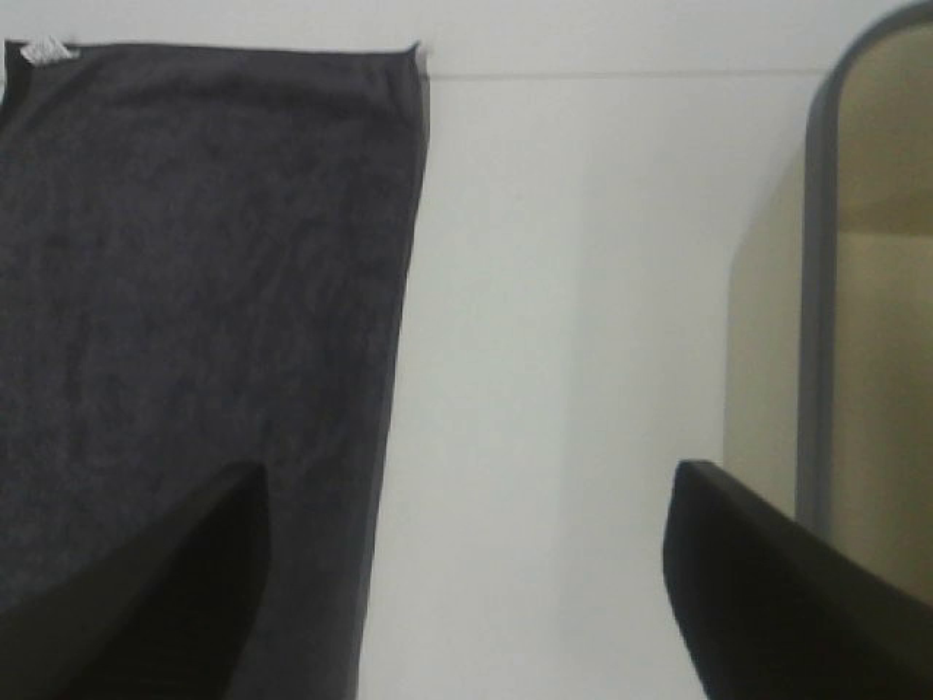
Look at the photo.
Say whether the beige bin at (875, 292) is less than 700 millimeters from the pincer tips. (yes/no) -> yes
